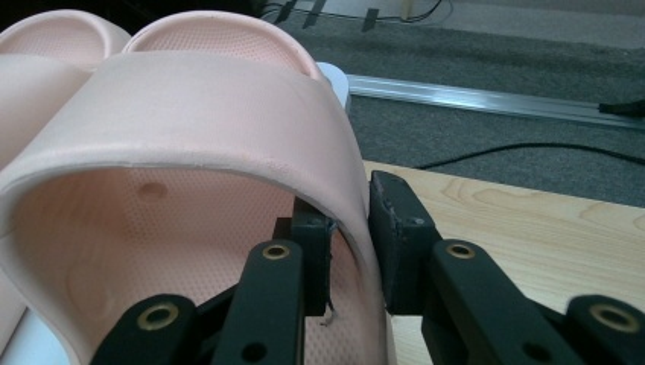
Checking: how far is the point at (454, 213) from my camera right now?
around 322 millimeters
Identify whichever of the point at (148, 239) and the point at (600, 254) lies farther from the camera.
the point at (600, 254)
Need to know the nearer one: the point at (431, 105) or the point at (568, 269).
the point at (568, 269)
Would you say the point at (130, 143) is behind the point at (528, 201), depth-wise, from the camera's view? Yes or no?
no
